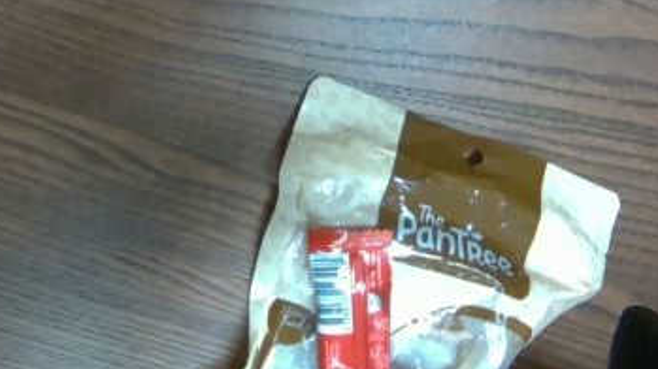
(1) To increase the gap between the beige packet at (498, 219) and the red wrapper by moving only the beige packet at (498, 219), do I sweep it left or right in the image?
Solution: right
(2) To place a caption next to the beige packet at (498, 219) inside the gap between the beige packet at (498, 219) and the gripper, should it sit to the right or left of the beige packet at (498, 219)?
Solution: left
